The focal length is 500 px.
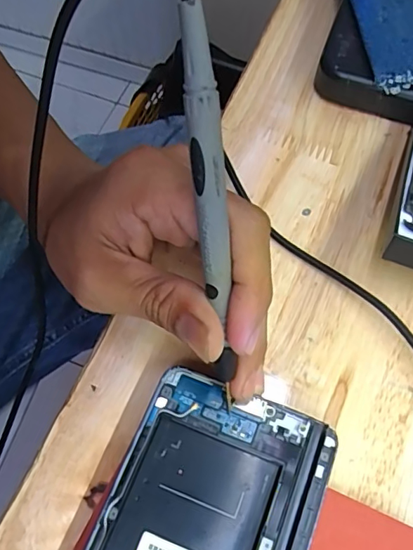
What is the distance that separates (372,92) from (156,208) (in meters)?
0.165

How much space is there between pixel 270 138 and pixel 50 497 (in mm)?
209

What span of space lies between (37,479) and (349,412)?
136 millimetres

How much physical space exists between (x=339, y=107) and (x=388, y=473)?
0.198 meters

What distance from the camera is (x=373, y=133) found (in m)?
0.282

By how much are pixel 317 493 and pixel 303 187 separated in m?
0.151

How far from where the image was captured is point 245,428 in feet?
0.675

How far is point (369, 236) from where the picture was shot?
0.253 meters

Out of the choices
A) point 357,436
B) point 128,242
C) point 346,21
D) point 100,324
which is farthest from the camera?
point 100,324

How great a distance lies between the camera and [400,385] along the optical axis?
22.1cm

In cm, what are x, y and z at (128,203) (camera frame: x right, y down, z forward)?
(-2.8, -2.5, 17.8)

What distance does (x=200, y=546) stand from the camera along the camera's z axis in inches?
7.45

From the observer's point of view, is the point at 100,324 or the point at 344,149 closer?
the point at 344,149

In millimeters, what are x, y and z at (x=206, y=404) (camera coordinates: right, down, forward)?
(0, 55, 210)

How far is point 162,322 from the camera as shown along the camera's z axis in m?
0.181

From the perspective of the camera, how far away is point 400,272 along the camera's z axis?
244 mm

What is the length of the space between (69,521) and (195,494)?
0.053 m

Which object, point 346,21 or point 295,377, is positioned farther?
point 346,21

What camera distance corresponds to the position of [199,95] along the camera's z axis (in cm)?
13.7

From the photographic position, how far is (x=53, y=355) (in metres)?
0.443

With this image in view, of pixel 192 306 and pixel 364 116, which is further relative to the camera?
pixel 364 116

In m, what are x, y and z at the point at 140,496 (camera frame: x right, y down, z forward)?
(-0.026, 0.087, 0.197)

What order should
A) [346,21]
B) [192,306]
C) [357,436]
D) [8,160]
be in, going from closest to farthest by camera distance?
[192,306]
[357,436]
[8,160]
[346,21]
